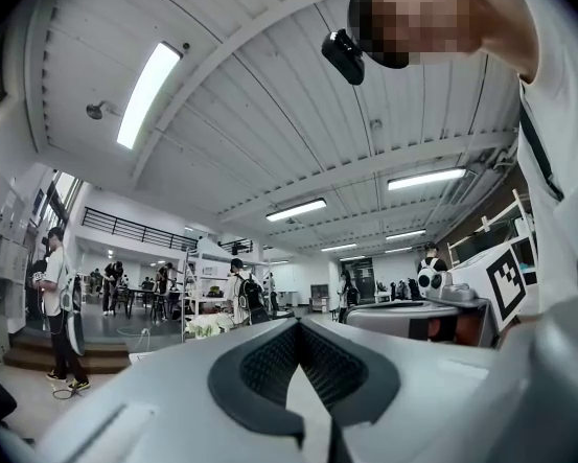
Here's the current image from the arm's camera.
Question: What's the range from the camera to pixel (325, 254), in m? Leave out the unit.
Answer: 4.88

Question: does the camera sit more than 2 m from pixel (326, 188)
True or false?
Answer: True.

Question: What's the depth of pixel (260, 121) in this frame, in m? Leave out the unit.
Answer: 1.59

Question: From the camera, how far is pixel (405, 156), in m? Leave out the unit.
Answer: 1.80

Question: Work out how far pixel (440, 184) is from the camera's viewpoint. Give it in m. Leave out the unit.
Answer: 2.44

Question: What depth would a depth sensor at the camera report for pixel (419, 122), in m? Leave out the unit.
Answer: 1.40

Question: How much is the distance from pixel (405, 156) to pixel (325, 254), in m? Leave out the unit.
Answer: 3.60

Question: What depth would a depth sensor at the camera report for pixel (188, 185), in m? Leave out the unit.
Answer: 2.56

